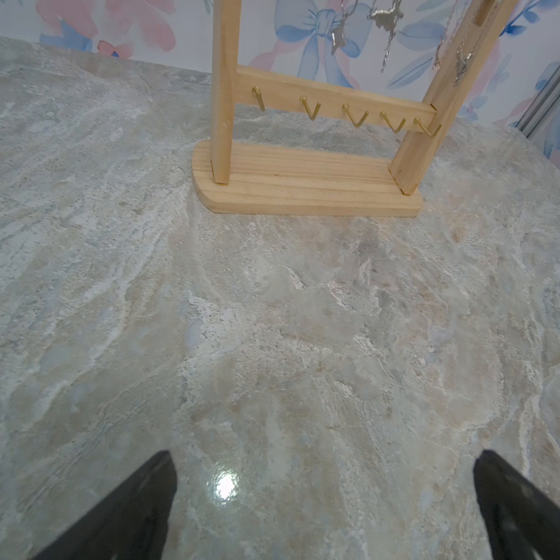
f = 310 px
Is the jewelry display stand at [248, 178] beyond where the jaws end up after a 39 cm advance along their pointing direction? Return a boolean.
false
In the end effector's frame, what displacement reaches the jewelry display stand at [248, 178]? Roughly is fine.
The gripper should go 8 cm left, 4 cm up and 25 cm forward.
